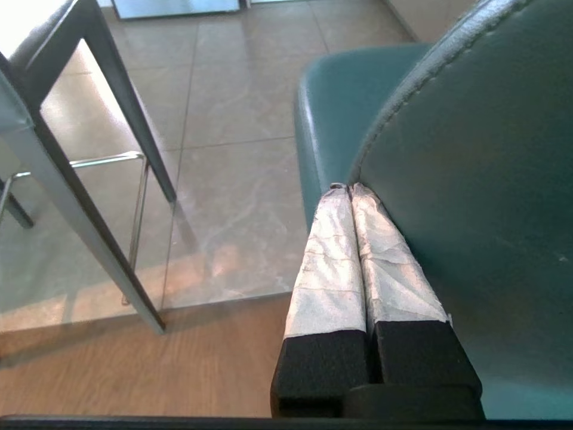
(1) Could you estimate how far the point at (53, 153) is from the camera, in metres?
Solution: 0.58
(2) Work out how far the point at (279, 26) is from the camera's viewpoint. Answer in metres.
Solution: 2.17
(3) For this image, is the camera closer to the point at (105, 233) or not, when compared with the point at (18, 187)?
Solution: yes
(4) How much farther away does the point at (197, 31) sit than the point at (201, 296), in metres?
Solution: 1.15
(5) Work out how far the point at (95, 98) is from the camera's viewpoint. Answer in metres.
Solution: 1.72
